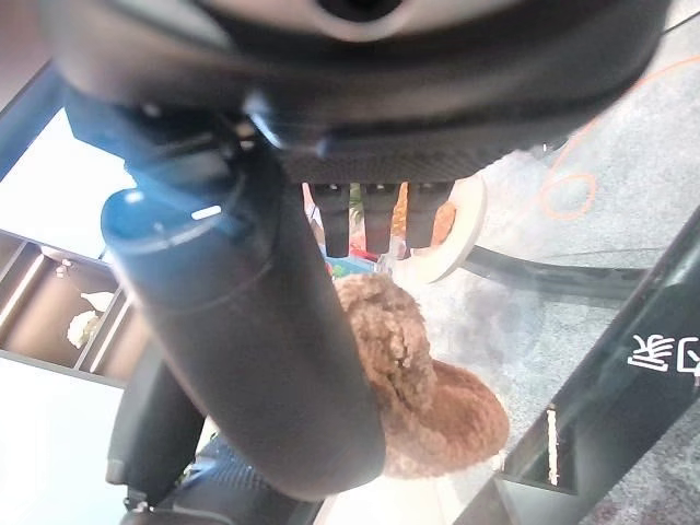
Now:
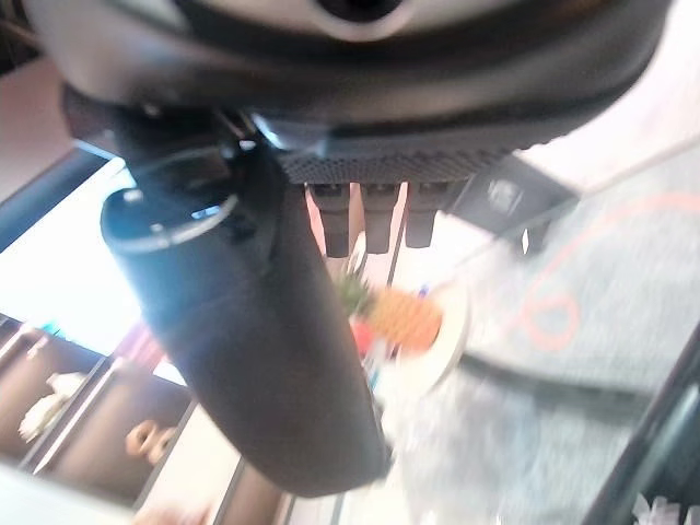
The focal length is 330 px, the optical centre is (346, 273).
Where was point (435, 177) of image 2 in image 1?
on the gripper
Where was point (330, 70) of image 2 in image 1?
on the gripper
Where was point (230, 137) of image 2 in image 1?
on the gripper
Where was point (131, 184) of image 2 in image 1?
on the gripper
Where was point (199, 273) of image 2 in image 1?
on the gripper
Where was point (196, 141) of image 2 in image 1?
on the gripper
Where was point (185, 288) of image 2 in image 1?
on the gripper
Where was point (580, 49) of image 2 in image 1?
on the gripper
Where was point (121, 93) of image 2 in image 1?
on the gripper
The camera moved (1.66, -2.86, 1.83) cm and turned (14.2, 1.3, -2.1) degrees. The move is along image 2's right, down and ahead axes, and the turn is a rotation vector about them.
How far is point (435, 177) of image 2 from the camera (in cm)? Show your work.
In image 1: it moves with the camera, so can't triangulate
Depth ≈ 7.5 cm
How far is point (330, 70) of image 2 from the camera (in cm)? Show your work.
In image 1: it moves with the camera, so can't triangulate
Depth ≈ 4.4 cm
